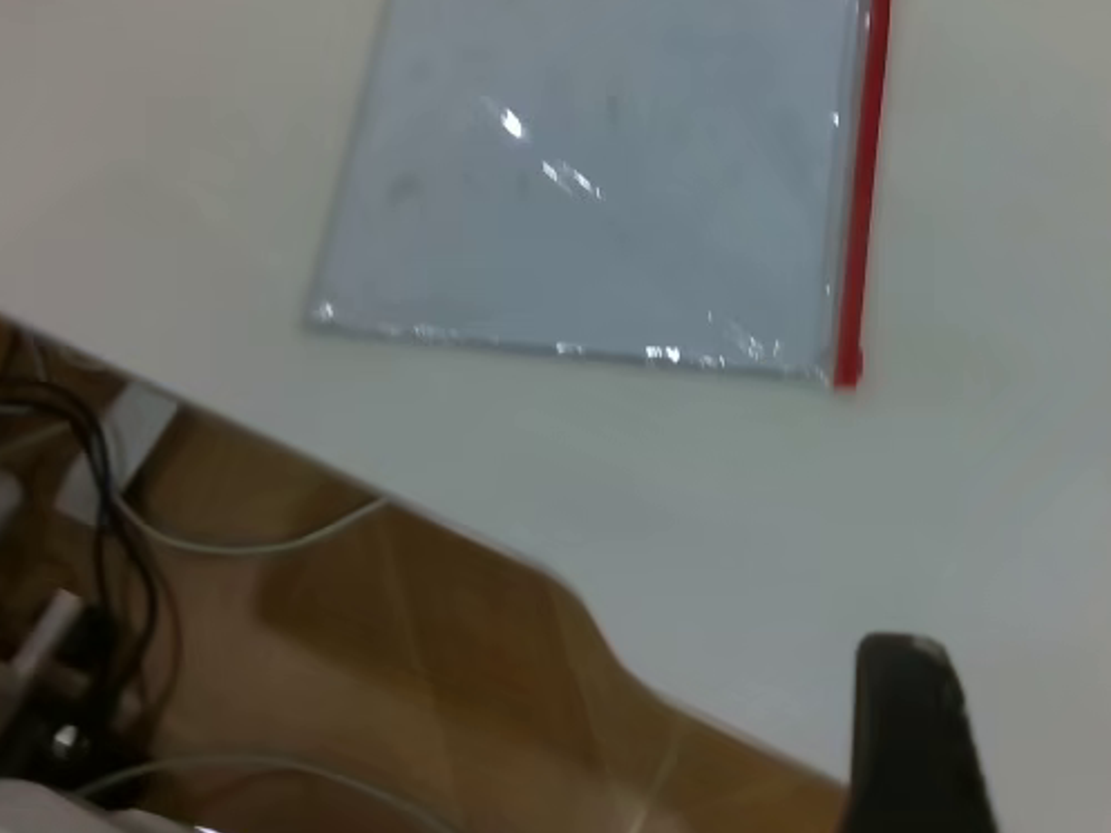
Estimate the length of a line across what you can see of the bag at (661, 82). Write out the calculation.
Actual size ≈ 23.1 cm
Edge pixels: (368, 58), (879, 100)
Size in the image = √((879 - 368)² + (100 - 58)²) = 513 px
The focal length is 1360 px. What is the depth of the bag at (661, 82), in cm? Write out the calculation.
Distance = focal length × actual size / size in the image = 1360 × 23.1 / 513 = 61.2 cm
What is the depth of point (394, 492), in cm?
54.2
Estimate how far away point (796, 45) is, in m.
0.609
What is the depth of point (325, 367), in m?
0.565
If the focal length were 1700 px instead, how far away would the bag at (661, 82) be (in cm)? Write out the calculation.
Distance = focal length × actual size / size in the image = 1700 × 23.1 / 513 = 76.5 cm
